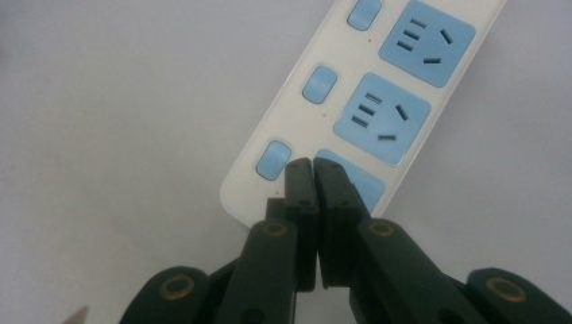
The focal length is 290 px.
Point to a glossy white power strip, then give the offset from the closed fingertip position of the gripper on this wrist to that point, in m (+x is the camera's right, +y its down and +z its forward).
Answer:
(377, 101), offset (0.034, -0.034, 0.024)

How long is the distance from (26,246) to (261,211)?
5.99 inches

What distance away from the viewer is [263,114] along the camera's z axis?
17.1 cm

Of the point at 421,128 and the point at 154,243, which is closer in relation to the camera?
the point at 421,128

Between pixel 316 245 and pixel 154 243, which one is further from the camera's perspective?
pixel 154 243

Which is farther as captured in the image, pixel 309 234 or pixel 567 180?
pixel 567 180

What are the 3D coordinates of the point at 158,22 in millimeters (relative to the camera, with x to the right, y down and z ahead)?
(-80, -88, 185)

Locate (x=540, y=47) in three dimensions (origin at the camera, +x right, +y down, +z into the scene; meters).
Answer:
(0.140, -0.063, 0.160)

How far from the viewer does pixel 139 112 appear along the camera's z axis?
0.586 ft

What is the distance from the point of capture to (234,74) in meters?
0.176

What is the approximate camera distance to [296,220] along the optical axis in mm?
77

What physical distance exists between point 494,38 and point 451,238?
11.4 cm

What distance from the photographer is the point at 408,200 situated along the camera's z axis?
0.157 m

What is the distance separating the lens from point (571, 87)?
0.156 meters

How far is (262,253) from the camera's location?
62 mm

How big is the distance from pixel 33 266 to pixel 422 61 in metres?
0.243

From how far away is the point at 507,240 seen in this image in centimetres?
15.0

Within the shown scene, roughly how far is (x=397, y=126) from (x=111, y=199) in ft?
0.539
